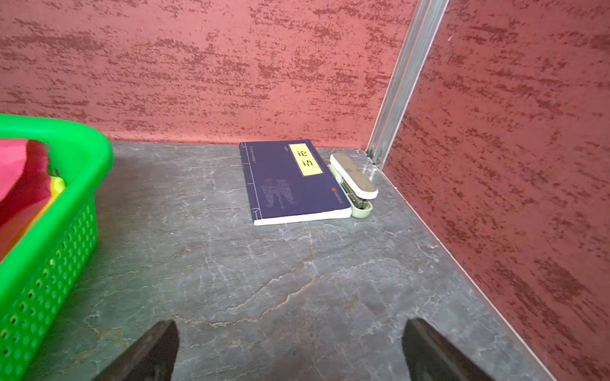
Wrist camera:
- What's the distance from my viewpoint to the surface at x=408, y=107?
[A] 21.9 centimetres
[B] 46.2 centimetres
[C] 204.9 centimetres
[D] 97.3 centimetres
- B
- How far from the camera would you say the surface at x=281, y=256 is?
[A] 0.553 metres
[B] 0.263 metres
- B
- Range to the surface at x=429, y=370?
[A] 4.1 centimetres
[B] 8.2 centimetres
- B
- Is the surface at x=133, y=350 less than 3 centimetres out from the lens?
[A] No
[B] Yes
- A
